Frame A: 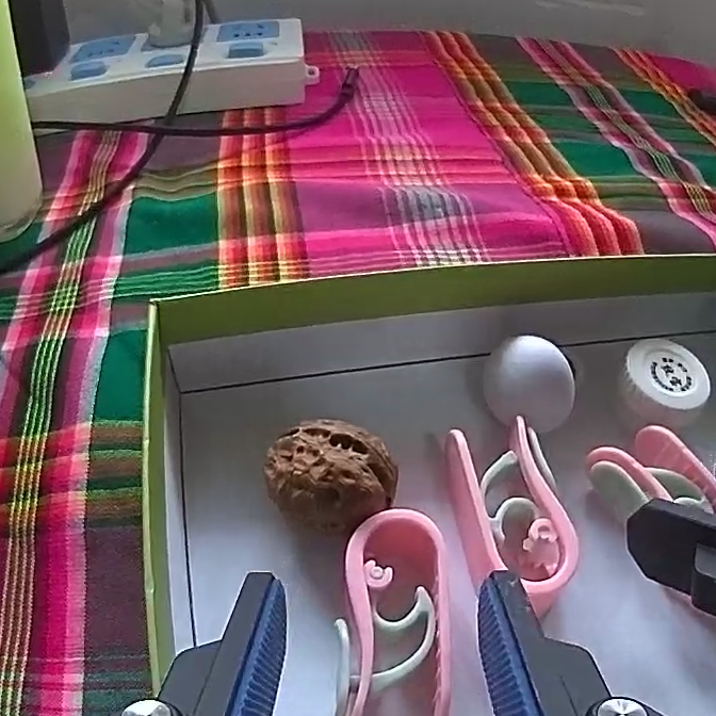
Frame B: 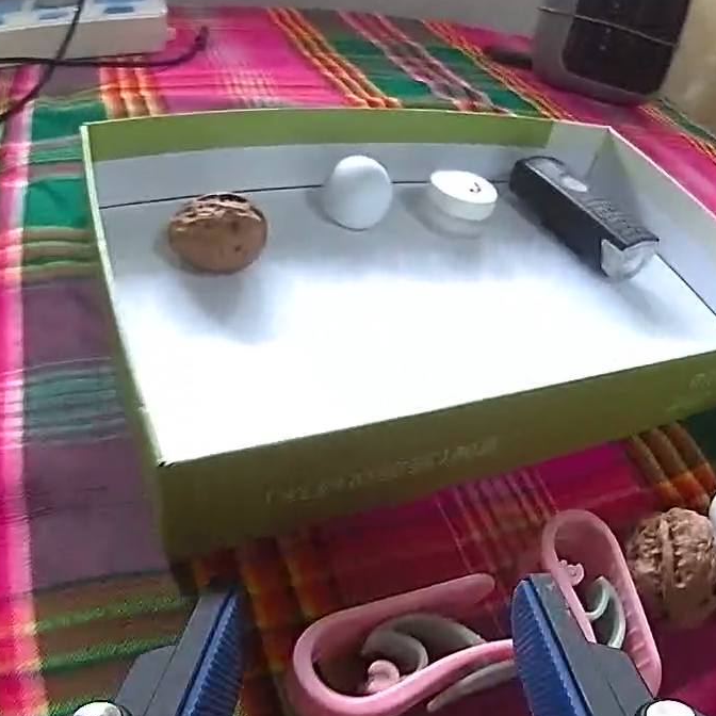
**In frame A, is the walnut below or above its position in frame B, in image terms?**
below

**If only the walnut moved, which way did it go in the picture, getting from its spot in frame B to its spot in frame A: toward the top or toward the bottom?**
toward the bottom

